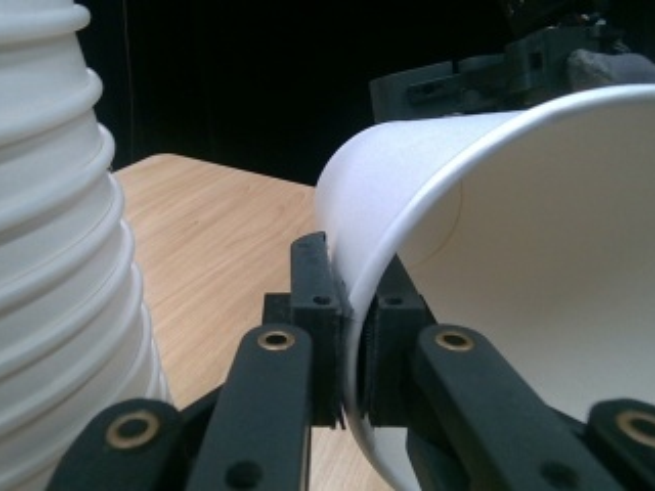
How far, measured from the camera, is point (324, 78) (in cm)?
117.5

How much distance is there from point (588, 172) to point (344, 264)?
0.090 metres

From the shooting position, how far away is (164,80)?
1.364 metres

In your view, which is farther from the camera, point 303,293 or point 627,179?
point 627,179

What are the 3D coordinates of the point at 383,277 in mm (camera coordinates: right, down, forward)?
(11, 6, 90)

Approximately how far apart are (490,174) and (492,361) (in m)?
0.126

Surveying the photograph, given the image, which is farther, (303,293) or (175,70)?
(175,70)

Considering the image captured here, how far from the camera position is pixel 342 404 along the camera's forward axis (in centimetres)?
8.6

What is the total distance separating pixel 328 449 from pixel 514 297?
138 mm

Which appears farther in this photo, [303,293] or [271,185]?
[271,185]

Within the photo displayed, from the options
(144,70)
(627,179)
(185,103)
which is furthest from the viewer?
(185,103)

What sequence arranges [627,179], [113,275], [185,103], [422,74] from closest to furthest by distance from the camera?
[113,275] < [627,179] < [422,74] < [185,103]

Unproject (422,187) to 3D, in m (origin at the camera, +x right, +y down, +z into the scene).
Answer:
(0.016, -0.010, 0.078)

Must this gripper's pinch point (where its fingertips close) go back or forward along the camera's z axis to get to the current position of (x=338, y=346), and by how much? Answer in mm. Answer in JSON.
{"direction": "back", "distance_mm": 31}

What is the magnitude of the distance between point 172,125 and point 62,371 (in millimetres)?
1493

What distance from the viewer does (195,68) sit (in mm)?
1389

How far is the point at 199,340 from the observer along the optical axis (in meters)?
0.315

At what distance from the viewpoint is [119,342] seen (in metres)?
0.104

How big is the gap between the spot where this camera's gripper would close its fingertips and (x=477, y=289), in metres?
0.097

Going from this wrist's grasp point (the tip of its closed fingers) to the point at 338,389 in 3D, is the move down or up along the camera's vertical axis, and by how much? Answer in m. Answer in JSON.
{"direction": "down", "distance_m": 0.019}

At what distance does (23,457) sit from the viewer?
8.8 centimetres

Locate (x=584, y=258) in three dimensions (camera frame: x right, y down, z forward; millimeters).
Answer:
(89, 5, 161)

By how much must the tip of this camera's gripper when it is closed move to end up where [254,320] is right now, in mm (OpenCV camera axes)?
(-56, 49, 222)

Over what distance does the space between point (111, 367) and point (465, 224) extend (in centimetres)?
14.9

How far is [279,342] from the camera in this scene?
0.245 feet

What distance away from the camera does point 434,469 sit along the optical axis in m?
0.070

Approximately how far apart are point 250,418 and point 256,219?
419mm
